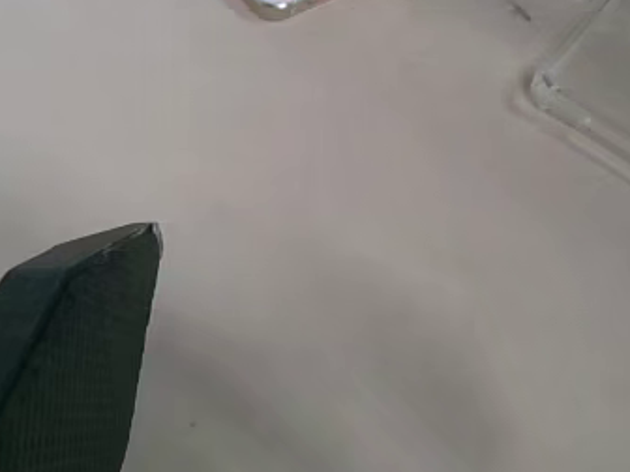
How far away from the viewer does the point at column 469, row 77 sit, in cm? Just the number. -> 23.1
How far does the point at column 475, row 64 lie from the point of view of this shot, in cm? Just the number. -> 23.4
Between the point at column 385, row 315 and the point at column 400, row 70, which is nearer the lens? -> point at column 385, row 315
